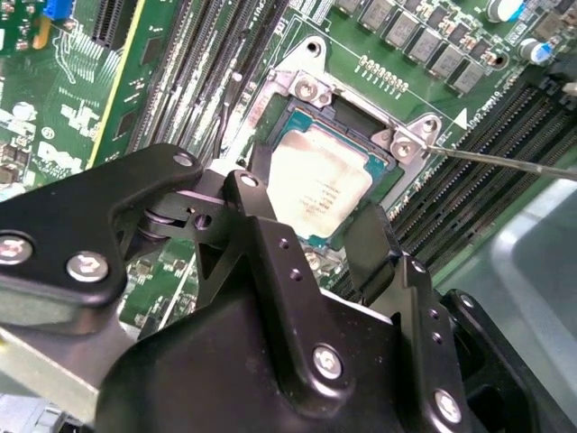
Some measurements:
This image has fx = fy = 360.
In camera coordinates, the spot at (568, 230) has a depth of 5.7in.
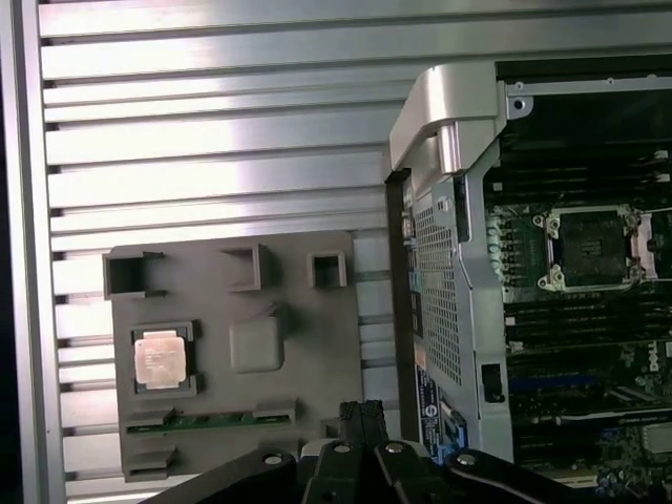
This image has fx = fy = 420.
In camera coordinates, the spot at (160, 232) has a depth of 14.9in.
